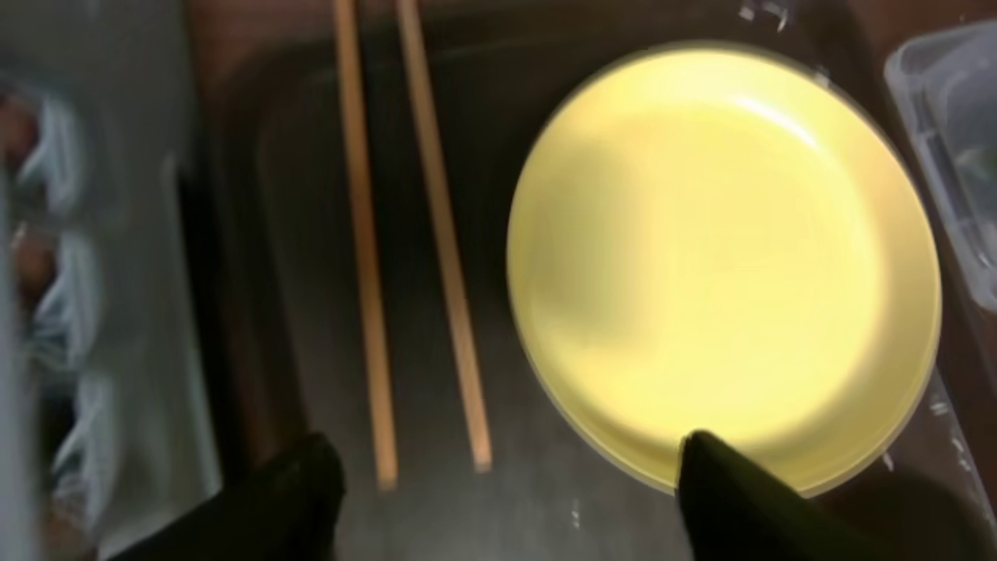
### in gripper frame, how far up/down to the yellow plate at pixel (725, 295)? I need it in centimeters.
3.0 centimeters down.

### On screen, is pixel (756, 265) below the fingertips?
No.

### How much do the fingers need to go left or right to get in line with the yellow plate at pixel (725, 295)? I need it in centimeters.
9.7 centimeters to the right.

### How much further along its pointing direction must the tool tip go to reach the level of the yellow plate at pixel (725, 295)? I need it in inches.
4.9 inches.

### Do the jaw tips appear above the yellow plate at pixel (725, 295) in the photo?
No.

